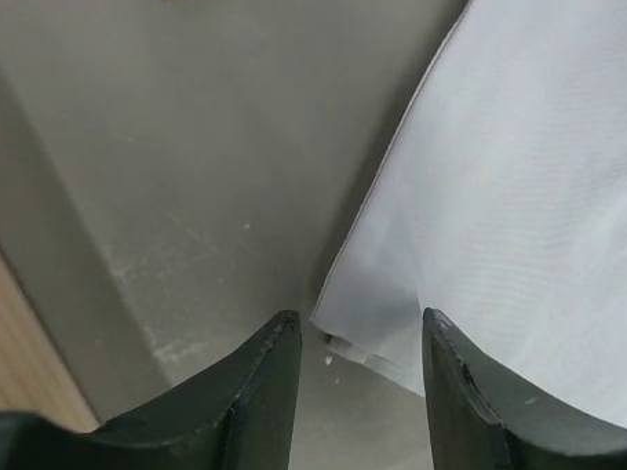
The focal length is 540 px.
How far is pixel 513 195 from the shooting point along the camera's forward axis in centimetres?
15.1

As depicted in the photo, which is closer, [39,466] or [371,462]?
[39,466]

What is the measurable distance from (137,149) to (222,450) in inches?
3.79

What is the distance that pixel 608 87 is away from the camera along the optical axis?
0.148 meters

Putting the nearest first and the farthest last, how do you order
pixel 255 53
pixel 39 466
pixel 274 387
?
pixel 39 466, pixel 274 387, pixel 255 53

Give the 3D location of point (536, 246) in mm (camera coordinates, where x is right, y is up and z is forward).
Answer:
(66, -3, 154)

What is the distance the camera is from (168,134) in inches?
5.71

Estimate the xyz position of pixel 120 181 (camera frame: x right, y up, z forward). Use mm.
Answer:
(-51, 14, 146)

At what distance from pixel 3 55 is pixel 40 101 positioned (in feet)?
0.044

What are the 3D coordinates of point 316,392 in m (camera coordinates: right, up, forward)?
(0.001, -0.046, 0.157)

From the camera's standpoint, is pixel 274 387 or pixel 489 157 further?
pixel 489 157

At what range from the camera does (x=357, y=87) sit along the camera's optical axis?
145 mm

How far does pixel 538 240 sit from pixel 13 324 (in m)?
0.143

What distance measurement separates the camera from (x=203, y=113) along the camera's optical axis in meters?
0.145

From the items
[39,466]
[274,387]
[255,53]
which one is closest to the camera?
[39,466]

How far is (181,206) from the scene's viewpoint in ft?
0.485

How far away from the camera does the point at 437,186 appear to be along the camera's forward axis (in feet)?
0.492

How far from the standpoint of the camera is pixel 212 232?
0.149m

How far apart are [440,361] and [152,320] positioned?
84mm

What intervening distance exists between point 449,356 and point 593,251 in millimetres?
78

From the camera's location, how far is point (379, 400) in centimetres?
15.8

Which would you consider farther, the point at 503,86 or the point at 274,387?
the point at 503,86
